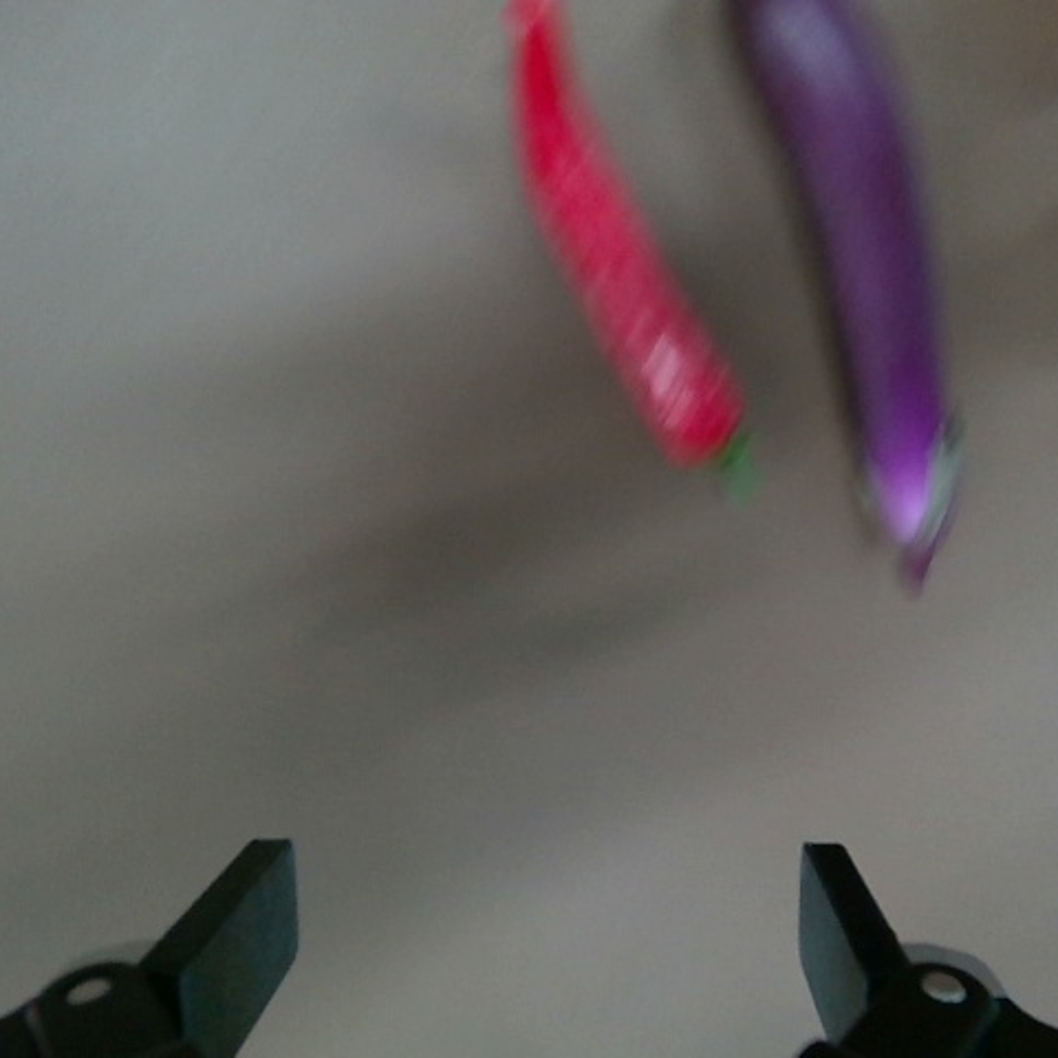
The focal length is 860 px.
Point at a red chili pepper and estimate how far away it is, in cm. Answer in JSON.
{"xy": [673, 373], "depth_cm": 29.9}
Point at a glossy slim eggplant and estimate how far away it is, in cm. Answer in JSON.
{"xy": [821, 71], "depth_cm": 26.6}
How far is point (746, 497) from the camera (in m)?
0.351
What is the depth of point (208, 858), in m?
0.334
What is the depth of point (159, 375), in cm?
27.3
